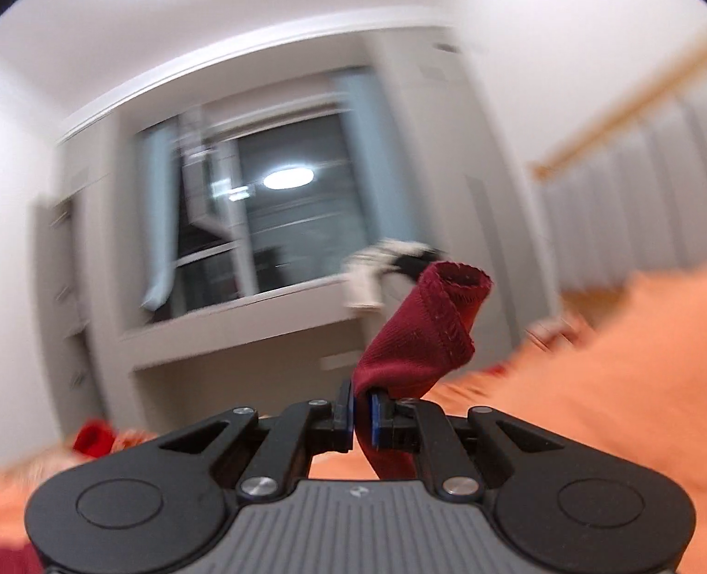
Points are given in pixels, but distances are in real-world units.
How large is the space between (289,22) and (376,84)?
2.569 feet

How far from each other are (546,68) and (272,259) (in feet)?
7.070

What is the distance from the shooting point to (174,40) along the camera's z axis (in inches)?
65.09

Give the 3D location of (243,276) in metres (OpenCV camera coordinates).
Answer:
(-0.782, -0.080, 2.356)

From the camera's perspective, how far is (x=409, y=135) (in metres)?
1.718

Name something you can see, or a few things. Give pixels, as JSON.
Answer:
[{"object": "sleeve cuff", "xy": [442, 316]}]

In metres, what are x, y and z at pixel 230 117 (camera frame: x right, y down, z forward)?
(-0.994, -1.383, 2.417)

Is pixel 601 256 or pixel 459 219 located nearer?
pixel 601 256

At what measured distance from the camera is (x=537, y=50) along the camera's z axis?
1104 millimetres

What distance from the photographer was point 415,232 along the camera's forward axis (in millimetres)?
2100

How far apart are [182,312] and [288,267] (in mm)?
865

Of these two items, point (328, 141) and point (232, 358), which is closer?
point (232, 358)

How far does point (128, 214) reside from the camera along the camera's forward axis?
1.966 m

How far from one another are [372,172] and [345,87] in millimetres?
768

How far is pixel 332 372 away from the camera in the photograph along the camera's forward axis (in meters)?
2.141

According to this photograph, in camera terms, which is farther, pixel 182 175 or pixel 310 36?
pixel 182 175

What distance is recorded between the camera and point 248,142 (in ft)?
8.417

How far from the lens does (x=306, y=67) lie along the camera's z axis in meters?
2.128
